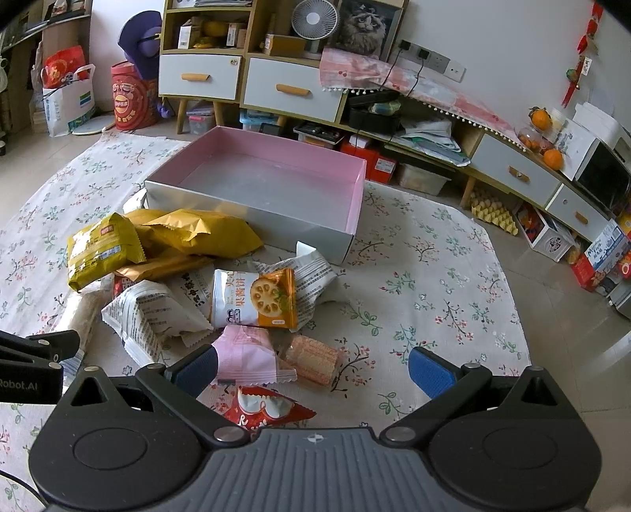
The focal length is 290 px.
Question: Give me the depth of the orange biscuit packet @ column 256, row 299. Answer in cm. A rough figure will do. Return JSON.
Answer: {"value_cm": 23}

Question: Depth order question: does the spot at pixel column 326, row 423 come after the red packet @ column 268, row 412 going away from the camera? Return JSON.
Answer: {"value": true}

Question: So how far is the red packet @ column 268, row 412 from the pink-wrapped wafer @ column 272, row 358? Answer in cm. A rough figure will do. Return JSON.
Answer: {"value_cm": 4}

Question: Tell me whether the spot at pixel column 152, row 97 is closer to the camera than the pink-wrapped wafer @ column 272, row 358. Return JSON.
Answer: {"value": false}

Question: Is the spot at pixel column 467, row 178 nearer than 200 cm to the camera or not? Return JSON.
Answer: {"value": true}

